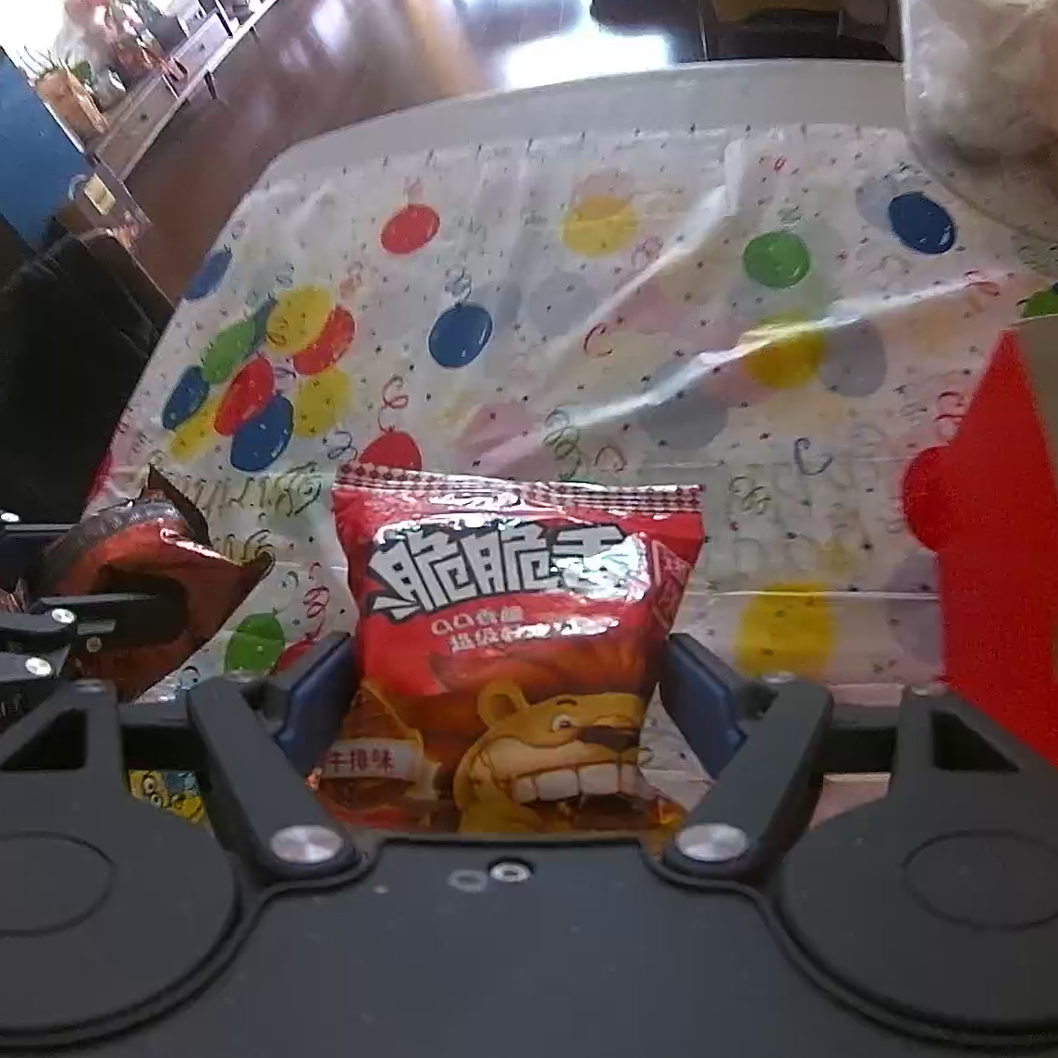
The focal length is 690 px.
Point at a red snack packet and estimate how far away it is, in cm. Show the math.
Position in the image: (514, 608)
Opposite edges: (357, 645), (656, 664)
Apparent size = sqrt((656 - 357)**2 + (664 - 645)**2) = 300 px
Actual size ~ 5.5 cm
Depth = focal length * actual size / apparent size = 690 * 5.5 / 300 = 12.7 cm
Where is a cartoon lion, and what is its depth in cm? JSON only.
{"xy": [565, 746], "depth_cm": 11.1}
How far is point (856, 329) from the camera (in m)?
0.307
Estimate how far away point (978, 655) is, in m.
0.192
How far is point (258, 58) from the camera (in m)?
2.735
